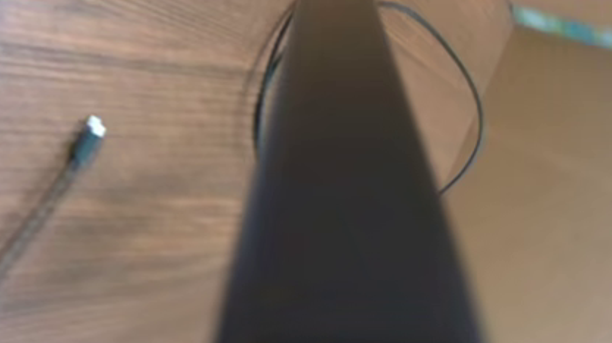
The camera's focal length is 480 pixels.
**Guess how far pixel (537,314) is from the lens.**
About 81.8 centimetres from the camera.

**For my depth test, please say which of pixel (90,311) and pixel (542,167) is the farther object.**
The more distant is pixel (542,167).

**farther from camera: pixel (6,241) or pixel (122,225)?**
Pixel (122,225) is the more distant one.

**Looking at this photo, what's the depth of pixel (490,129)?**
It's about 89.7 centimetres away.

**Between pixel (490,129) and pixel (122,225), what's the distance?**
About 73.7 centimetres.

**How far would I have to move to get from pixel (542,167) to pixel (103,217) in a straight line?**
The distance is about 75.5 centimetres.

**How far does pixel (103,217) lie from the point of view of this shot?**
Roughly 34.6 centimetres.

